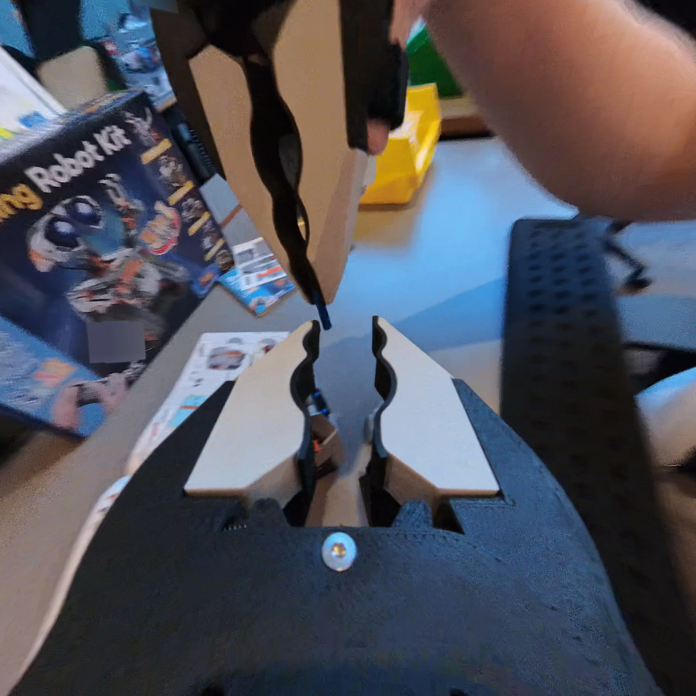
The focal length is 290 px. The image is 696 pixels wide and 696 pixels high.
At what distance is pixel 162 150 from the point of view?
1.116 feet

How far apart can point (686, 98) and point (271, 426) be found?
1.010 feet

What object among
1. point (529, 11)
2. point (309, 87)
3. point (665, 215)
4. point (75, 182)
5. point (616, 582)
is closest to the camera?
point (309, 87)

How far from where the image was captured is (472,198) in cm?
47.8

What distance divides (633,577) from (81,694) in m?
0.267

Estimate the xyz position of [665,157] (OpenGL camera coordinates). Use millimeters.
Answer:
(217, 130, -199)

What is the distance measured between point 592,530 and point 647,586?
0.108 feet

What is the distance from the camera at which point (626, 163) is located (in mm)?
202

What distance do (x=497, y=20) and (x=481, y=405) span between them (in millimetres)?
214

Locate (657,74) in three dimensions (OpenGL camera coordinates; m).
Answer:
(0.184, 0.162, -0.173)

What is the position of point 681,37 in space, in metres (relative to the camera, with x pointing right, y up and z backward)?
(0.734, 0.684, -0.642)

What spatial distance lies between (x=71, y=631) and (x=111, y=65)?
2.296 m

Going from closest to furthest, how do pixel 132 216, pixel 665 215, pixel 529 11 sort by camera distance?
pixel 529 11 < pixel 665 215 < pixel 132 216

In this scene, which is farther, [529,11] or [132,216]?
[132,216]

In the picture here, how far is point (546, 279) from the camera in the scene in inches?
12.78

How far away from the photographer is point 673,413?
0.259 meters

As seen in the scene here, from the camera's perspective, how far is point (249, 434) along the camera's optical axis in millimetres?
76

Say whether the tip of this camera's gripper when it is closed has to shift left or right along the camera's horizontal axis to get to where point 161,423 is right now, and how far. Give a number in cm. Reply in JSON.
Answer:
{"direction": "left", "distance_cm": 20.2}

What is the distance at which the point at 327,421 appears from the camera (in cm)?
19.7

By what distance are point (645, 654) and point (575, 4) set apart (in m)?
0.350

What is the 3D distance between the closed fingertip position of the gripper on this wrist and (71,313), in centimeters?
30.8

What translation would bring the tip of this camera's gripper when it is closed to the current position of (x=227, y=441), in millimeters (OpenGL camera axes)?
(-30, -38, 78)

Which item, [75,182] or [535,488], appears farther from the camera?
[75,182]

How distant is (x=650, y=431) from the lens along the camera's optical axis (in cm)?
26.6

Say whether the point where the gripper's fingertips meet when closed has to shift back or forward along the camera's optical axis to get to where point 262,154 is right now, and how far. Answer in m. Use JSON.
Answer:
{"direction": "back", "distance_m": 0.032}

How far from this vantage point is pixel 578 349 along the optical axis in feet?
0.881

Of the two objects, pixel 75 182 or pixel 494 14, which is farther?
pixel 75 182
